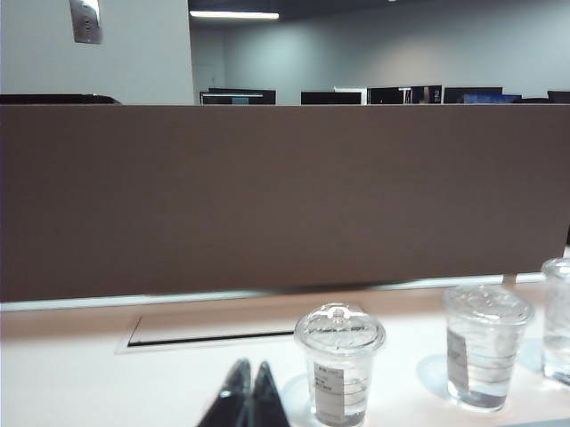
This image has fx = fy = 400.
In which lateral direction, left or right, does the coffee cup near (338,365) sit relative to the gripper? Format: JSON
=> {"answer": "right"}
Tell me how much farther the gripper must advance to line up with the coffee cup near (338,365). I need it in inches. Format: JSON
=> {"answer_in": 8.5}
